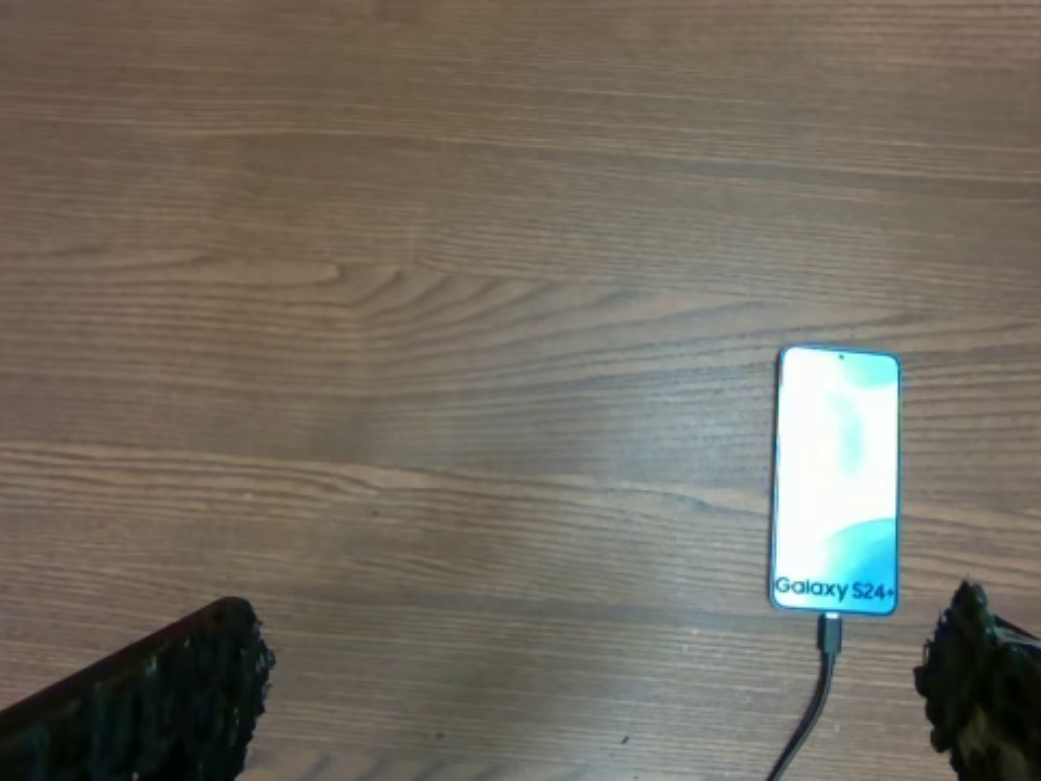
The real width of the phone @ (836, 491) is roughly 7 cm.
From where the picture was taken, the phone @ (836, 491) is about 42 cm away.
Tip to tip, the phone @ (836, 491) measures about 16 cm.
